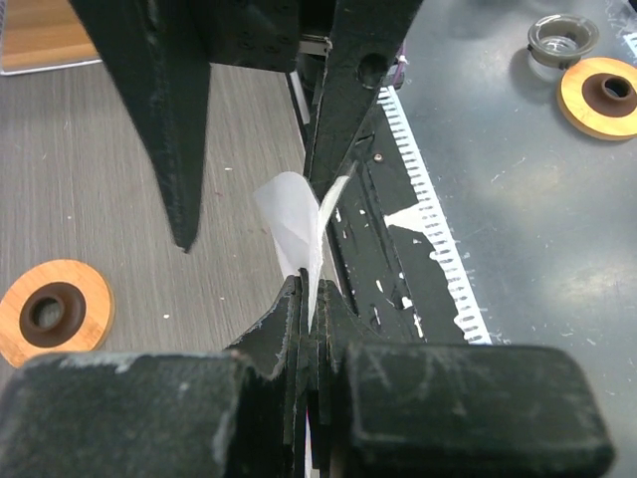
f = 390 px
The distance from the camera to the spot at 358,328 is 4 in.
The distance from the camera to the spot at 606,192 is 18 in.
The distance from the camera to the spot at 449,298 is 17 in.
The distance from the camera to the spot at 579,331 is 16 in.
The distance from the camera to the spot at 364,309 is 17 in.
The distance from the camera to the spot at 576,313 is 16 in.
